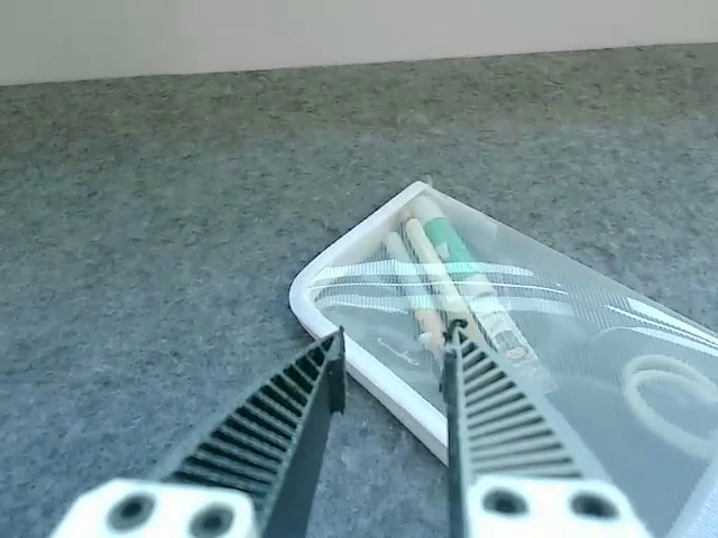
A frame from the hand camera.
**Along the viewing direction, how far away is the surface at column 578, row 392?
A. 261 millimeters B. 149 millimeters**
A.

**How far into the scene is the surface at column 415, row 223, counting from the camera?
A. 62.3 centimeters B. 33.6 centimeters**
B.

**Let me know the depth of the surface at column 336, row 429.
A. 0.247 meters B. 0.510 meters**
A.

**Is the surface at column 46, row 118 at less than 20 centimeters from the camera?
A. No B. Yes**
A.

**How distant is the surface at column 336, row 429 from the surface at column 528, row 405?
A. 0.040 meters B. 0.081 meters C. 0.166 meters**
C.

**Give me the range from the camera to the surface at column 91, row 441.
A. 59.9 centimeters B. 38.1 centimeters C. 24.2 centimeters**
C.

